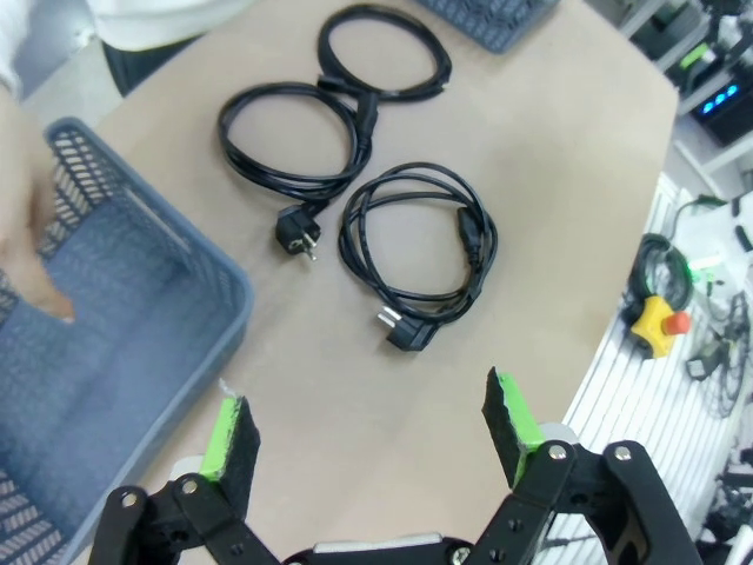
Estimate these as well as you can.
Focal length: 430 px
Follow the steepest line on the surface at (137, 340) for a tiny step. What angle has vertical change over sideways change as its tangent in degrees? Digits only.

1

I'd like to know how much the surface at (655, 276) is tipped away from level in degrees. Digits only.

13

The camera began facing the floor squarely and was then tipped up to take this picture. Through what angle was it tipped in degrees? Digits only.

19

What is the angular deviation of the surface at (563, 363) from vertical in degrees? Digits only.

90

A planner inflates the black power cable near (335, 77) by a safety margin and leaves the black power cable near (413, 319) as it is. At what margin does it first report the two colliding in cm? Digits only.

8

